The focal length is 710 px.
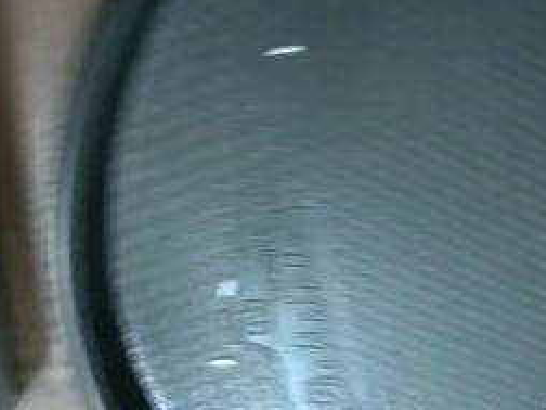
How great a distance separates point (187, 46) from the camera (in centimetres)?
21.4

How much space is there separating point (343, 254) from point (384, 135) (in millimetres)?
44

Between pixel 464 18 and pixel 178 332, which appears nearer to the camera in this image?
pixel 464 18

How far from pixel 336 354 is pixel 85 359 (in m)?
0.089

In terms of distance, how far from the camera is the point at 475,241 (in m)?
0.248

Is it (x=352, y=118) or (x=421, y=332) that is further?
(x=421, y=332)

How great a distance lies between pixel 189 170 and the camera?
0.746 feet

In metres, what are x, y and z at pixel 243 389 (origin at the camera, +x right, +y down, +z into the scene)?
(-0.011, 0.068, 0.257)

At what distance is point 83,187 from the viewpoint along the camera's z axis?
0.222 m

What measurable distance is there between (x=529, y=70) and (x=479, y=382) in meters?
0.120

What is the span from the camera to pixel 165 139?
223 millimetres

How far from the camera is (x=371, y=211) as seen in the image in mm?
240

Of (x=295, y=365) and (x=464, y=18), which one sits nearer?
(x=464, y=18)

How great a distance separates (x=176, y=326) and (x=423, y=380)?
0.096 m

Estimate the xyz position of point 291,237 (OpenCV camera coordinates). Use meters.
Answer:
(0.006, 0.011, 0.239)

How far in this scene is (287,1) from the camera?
21.3 cm

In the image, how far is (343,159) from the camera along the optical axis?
0.232 metres

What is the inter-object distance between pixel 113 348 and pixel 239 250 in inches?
2.17

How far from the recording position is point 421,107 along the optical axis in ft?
0.752

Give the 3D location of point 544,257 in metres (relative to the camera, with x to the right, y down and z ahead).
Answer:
(0.099, 0.019, 0.253)

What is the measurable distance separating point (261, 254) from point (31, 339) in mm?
86
